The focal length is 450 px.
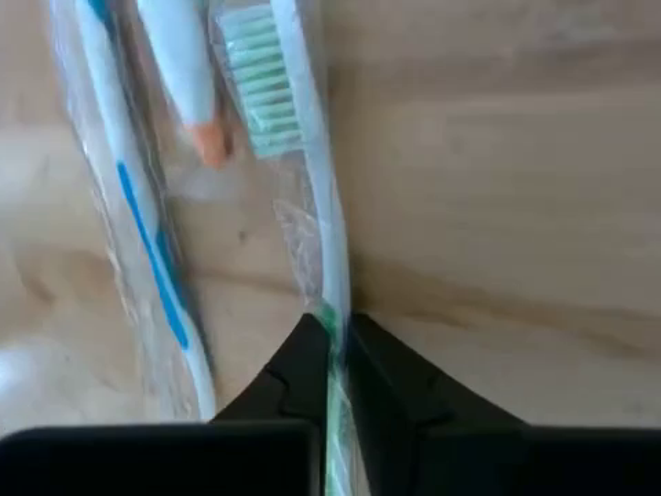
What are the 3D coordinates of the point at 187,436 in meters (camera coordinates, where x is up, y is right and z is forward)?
(-0.015, -0.011, 0.034)

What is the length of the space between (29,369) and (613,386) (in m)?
0.218

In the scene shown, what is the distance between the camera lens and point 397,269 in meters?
0.091

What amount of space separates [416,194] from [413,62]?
2.3 centimetres

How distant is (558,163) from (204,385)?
0.109m

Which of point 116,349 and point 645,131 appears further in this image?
point 116,349

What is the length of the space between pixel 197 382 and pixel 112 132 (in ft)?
0.248

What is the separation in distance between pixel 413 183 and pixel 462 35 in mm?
26

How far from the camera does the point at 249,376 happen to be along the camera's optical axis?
0.124 metres

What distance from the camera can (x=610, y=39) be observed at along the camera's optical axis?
0.067 meters

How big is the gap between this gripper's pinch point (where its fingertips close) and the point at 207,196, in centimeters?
4.7

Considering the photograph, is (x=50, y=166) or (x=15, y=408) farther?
(x=15, y=408)

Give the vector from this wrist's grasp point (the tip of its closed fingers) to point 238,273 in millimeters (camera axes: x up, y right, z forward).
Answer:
(14, -25, 4)

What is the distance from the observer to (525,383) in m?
0.087

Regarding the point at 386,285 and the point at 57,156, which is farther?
the point at 57,156

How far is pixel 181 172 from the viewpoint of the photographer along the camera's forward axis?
112mm

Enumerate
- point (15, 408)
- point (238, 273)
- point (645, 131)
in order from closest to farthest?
point (645, 131) → point (238, 273) → point (15, 408)

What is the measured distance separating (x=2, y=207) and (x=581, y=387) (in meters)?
0.190

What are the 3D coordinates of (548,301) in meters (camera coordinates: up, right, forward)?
(-0.009, 0.038, 0.081)

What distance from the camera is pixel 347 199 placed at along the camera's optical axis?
0.091m

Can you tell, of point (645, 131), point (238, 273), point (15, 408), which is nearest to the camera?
point (645, 131)

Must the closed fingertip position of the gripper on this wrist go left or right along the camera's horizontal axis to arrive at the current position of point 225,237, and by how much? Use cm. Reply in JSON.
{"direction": "left", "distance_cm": 2.8}

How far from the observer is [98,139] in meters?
0.122

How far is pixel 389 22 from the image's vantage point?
7.8 cm

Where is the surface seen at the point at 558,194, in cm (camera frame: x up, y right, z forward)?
(0.9, 3.7, 7.5)

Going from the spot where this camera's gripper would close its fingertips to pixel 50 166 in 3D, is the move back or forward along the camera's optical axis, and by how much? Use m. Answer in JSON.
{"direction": "forward", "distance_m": 0.027}

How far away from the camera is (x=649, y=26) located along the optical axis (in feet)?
0.212
